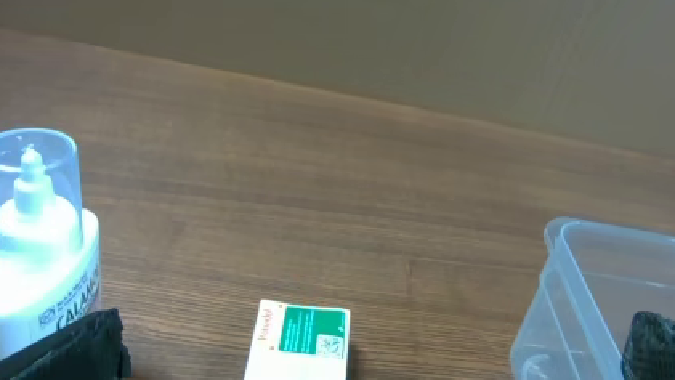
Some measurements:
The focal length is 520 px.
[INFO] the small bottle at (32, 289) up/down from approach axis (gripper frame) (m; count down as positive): 0.053
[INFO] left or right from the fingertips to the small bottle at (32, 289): left
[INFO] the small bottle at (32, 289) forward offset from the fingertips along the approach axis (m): 0.074
